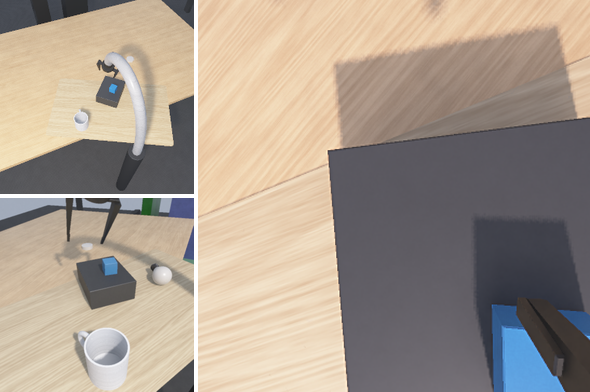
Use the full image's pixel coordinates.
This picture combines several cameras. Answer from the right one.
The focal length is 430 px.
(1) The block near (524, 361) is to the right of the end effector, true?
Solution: yes
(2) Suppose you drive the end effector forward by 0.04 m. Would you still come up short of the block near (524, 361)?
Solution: no
